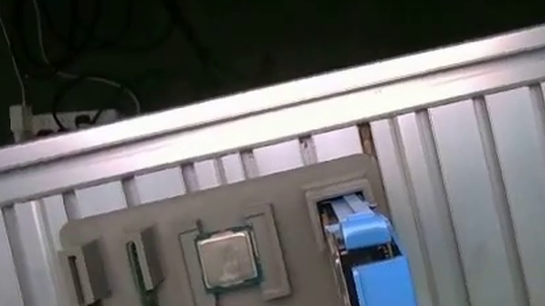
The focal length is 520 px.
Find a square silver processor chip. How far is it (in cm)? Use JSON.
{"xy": [227, 251], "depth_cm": 32.0}
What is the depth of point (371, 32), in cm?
116.6
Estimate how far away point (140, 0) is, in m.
1.148
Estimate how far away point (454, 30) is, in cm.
117.6
